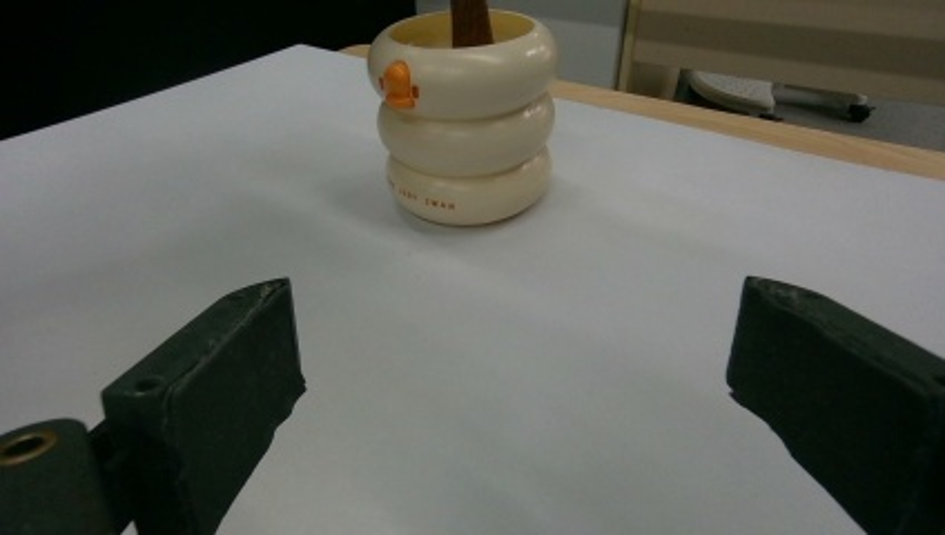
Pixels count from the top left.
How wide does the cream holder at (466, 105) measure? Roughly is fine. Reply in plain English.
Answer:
I'd say 10 cm.
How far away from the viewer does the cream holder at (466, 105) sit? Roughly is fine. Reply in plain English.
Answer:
Its depth is about 24 cm.
